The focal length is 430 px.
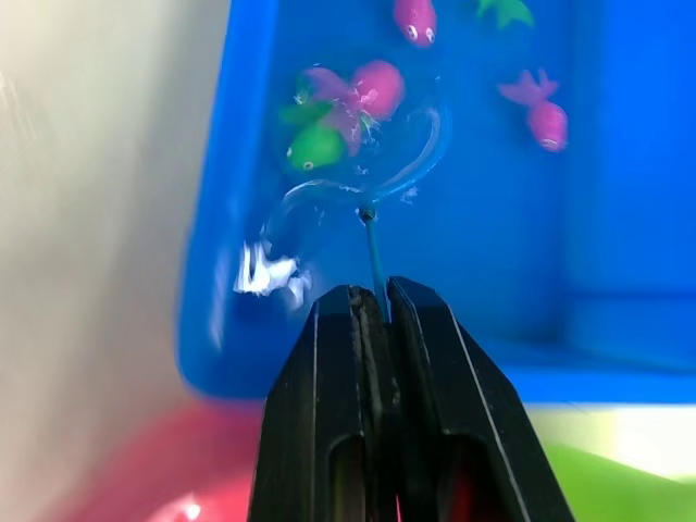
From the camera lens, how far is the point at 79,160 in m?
0.154

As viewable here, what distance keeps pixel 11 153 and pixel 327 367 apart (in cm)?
15.4

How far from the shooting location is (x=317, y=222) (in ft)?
0.503

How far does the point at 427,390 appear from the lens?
6.0cm

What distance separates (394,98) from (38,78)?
0.132 meters

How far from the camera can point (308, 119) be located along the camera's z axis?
155 millimetres

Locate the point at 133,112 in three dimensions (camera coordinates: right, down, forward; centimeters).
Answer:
(-8.2, -5.5, 16.0)

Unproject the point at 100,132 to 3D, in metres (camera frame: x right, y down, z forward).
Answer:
(-0.092, -0.047, 0.156)

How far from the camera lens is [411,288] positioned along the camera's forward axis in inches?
3.19

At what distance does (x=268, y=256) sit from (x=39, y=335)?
8.2cm

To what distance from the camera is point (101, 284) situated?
15.0 centimetres

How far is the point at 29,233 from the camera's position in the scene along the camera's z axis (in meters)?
0.147

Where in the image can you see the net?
(372, 247)

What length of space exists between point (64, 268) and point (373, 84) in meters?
0.130

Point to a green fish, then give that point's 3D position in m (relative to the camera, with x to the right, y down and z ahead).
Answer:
(319,145), at (-0.011, -0.041, 0.153)

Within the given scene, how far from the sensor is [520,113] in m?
0.180
